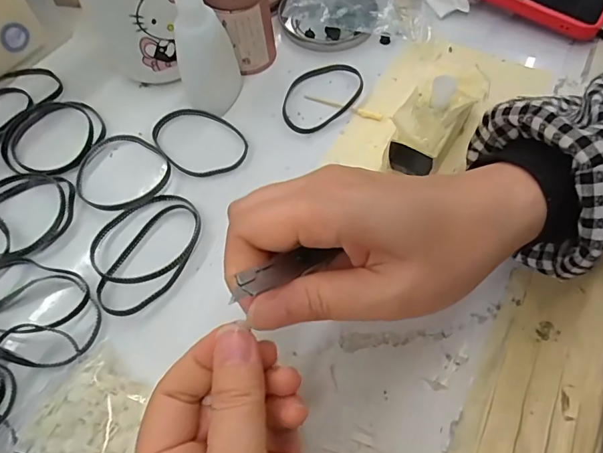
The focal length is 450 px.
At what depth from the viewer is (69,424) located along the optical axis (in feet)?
0.72

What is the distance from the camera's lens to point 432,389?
22.3 centimetres

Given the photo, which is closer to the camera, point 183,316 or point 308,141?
point 183,316

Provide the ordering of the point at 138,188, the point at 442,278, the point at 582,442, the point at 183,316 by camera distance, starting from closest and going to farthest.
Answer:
1. the point at 442,278
2. the point at 582,442
3. the point at 183,316
4. the point at 138,188

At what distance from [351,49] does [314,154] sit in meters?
0.10

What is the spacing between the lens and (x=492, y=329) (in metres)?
0.23

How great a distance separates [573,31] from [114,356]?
1.261 feet

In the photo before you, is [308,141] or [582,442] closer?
[582,442]

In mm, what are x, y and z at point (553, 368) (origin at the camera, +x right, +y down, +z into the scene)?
(129, 72, 220)

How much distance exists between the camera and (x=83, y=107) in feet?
1.09

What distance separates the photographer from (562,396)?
213 millimetres

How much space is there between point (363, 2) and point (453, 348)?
0.946 ft

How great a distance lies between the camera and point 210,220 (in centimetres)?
28.5

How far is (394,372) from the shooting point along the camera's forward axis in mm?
228

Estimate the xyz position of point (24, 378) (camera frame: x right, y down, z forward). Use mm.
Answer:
(-139, 77, 240)

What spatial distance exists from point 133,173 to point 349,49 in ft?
0.60

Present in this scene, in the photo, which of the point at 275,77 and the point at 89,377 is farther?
the point at 275,77

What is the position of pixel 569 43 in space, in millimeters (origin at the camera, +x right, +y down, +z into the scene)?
(211, -144, 337)

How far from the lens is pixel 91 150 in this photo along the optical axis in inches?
12.26

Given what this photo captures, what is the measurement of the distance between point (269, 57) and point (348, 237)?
220mm

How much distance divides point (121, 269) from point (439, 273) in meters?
0.18

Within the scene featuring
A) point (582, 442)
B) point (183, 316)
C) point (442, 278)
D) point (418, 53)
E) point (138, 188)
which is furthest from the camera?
point (418, 53)

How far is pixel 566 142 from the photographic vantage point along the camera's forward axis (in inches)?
6.98
